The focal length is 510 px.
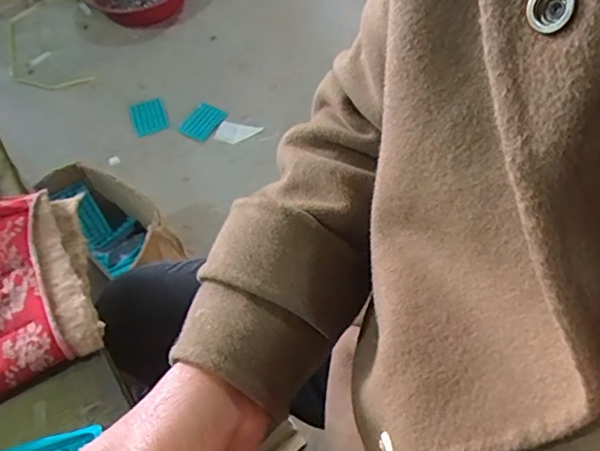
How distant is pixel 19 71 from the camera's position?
1.616m

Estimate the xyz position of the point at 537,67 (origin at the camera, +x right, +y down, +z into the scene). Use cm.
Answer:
(5.7, -3.8, 12.1)

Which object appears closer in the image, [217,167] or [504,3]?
[504,3]

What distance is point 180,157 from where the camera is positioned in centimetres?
137.2

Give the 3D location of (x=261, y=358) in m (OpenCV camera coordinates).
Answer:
(-0.019, 0.066, 0.254)

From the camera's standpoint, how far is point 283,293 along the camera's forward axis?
0.872 ft

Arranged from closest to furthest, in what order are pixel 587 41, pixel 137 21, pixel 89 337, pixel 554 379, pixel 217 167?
pixel 587 41
pixel 554 379
pixel 89 337
pixel 217 167
pixel 137 21

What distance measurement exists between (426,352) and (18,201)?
1.196 ft

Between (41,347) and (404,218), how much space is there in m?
0.271

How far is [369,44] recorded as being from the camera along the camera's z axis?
277 millimetres

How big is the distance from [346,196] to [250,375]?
0.366 feet

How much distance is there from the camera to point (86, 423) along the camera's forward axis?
0.352 metres

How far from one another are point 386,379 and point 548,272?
10.8cm

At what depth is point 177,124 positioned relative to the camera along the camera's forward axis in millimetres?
1462

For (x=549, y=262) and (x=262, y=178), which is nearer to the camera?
(x=549, y=262)

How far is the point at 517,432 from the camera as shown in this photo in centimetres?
18.7

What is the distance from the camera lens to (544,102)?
4.76 inches

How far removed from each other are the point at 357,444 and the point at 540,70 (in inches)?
12.07

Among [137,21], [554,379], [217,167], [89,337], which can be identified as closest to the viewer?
[554,379]

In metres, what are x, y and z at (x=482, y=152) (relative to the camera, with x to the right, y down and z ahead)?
(0.070, -0.028, 0.194)

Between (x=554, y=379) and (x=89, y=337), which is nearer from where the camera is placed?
(x=554, y=379)

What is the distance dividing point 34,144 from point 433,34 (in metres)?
1.465

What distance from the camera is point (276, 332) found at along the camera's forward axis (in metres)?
0.260
